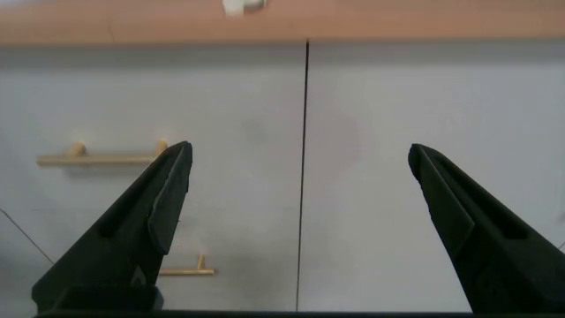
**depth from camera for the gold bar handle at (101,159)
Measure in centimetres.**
roughly 33.8 cm

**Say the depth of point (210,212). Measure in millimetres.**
roughly 435 mm

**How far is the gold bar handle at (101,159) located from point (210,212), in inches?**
roughly 6.5 in

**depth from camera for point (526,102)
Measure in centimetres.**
roughly 32.8 cm

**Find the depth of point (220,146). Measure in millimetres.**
roughly 350 mm

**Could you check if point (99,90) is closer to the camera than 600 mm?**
yes

